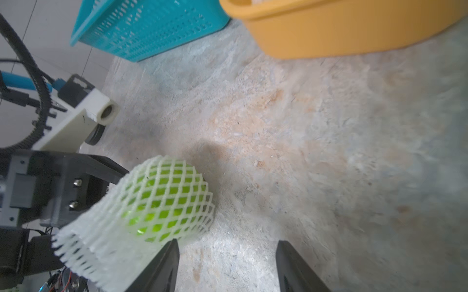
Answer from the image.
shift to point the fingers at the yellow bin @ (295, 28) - 4.5 centimeters right / 10.9 centimeters up
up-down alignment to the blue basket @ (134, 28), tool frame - 13.4 centimeters up
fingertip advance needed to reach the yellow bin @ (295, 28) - 7.2 centimeters
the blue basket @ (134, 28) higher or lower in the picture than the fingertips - Higher
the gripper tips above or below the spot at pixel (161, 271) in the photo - Above
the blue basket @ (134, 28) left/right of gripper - Left
